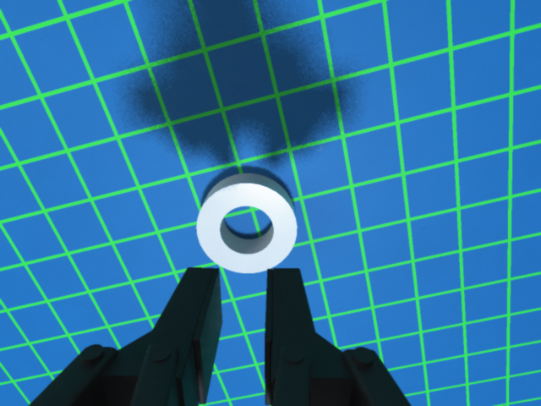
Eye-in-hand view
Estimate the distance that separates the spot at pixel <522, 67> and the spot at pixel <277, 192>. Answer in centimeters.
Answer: 15.0cm.
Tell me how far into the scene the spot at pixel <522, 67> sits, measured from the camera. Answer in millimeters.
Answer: 187mm.
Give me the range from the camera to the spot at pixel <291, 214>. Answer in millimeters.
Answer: 199mm.
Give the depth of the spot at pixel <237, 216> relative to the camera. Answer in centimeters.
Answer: 22.0cm.
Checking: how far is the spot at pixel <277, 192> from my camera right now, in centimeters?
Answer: 19.6cm.
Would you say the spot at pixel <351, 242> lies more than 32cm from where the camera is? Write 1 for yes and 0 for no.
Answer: 0
